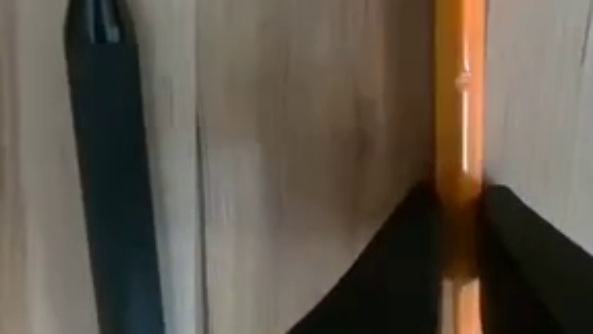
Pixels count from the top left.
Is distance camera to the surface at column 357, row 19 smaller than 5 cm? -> no
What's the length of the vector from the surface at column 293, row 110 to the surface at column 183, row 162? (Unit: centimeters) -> approx 1.8 cm
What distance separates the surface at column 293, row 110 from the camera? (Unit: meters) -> I'd estimate 0.095 m.
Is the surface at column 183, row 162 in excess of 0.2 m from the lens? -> no
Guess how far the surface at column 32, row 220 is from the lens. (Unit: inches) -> The surface at column 32, row 220 sits about 4.2 in away.
